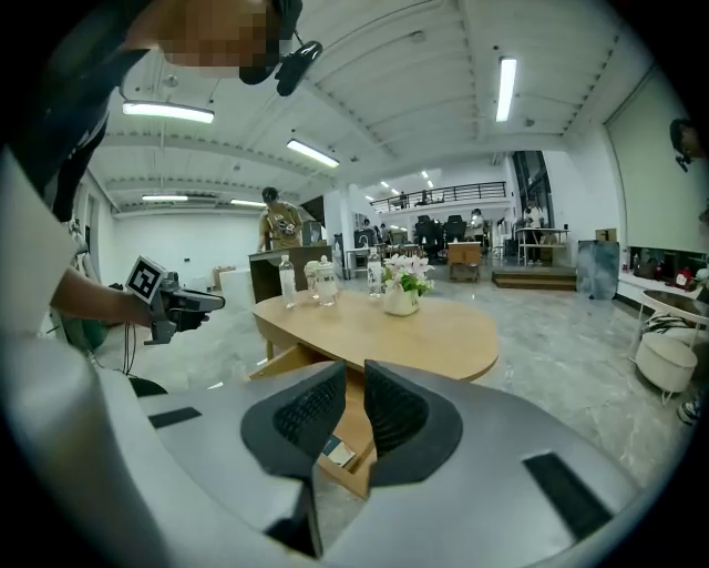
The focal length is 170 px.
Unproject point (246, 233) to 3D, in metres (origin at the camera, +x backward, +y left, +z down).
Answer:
(-5.292, 3.906, -1.691)

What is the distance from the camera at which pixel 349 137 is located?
255.0cm

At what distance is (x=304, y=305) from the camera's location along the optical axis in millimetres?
712

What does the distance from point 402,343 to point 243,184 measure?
5.49m

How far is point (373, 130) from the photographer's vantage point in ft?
7.85

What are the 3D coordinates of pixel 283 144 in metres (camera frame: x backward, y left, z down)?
(-2.530, 1.375, -2.588)

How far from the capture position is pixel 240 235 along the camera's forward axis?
5148mm

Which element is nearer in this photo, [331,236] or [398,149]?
[398,149]

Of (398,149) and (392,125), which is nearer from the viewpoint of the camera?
(392,125)

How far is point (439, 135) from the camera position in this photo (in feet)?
7.97

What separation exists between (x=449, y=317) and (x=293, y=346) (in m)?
0.47

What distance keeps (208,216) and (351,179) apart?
15.609ft

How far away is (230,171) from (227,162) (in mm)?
400

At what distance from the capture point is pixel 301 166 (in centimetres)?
348.8

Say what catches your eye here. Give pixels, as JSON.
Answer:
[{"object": "drawer", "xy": [353, 434]}]

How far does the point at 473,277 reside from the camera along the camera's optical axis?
2.83 m

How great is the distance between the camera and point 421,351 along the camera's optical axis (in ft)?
1.04
